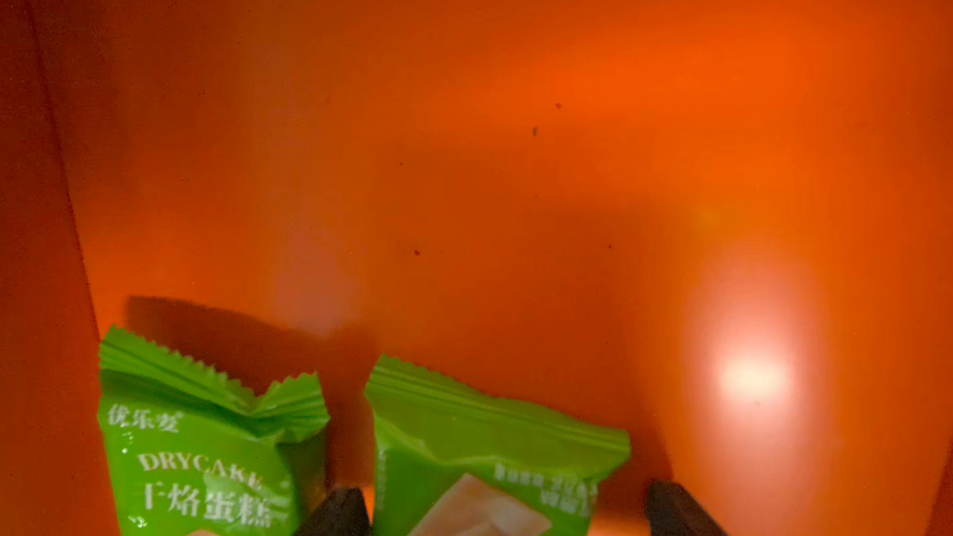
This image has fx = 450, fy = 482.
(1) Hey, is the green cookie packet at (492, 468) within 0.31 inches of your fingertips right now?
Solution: No.
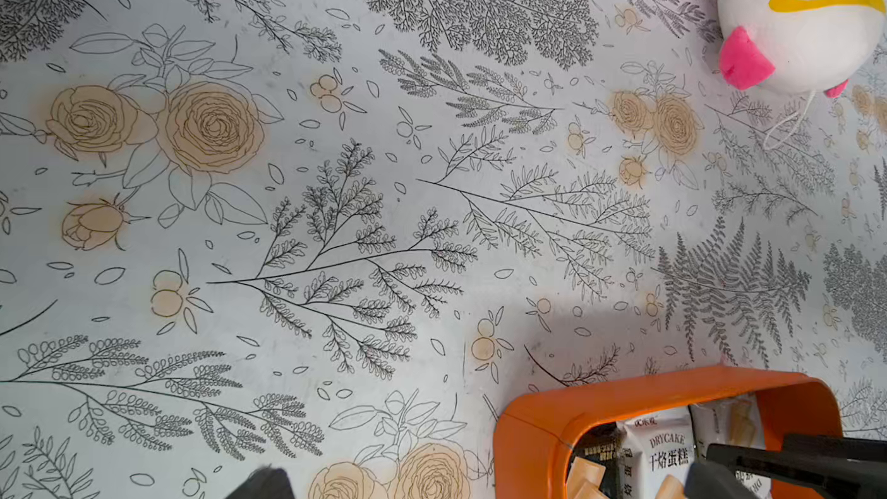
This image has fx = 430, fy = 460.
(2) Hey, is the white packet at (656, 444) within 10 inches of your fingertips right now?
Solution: Yes.
